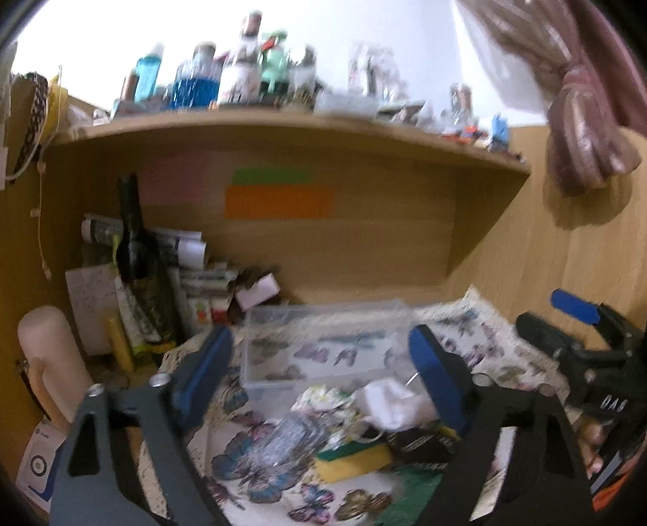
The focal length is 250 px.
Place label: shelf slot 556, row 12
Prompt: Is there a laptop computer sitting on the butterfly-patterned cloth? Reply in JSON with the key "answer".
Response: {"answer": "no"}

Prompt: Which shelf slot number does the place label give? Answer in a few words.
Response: Shelf slot 556

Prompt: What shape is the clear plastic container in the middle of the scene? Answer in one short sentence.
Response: It is rectangular.

Prompt: Which one is deeper in the image, the yellow-and-green sponge at (355, 458) or pixel (162, 296)? Answer in a sentence.
Response: Ranking pixel (162, 296) and the yellow-and-green sponge at (355, 458) by depth, the farther comes out as pixel (162, 296).

Prompt: What depth would a depth sensor at the camera report for pixel (189, 372) (centimeters)? Answer in a sentence.
Response: From where the picture was taken, pixel (189, 372) is about 7.3 centimetres away.

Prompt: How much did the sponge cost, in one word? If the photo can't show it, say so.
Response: Unknown

Prompt: Which is nearer to the camera, would you say: the dark bottle at (134, 241) or pixel (459, 222)? Answer in a sentence.
Response: Of the two, the dark bottle at (134, 241) and pixel (459, 222), the one nearest the camera is the dark bottle at (134, 241).

